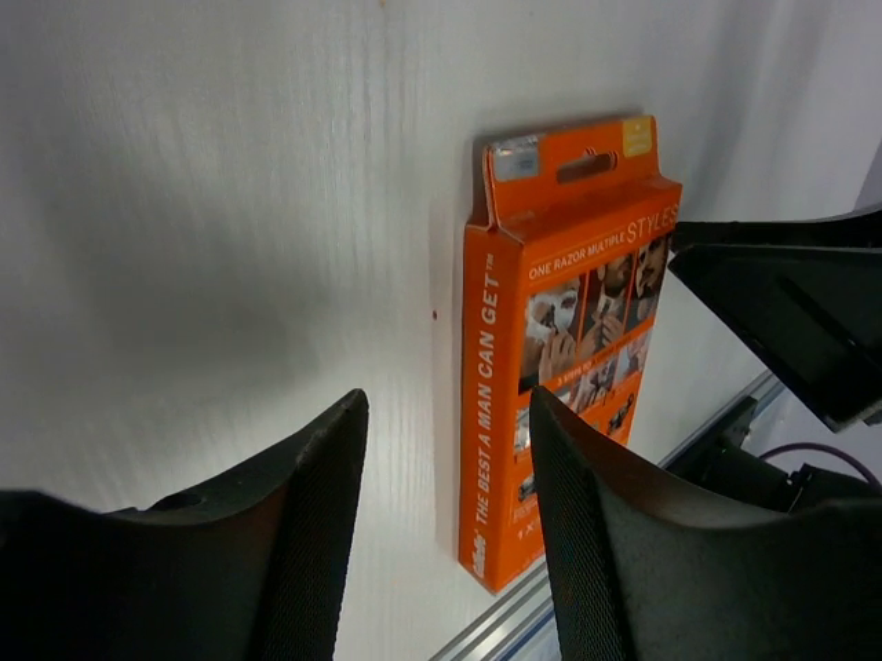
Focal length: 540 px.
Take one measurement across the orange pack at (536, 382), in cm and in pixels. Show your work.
True size ≈ 20.1 cm
Edge pixels: (492, 590), (592, 125)
Apparent size = √((592 − 492)² + (590 − 125)²) = 476 px
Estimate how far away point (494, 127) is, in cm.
16.7
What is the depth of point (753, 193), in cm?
33.7
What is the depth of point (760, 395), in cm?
58.0
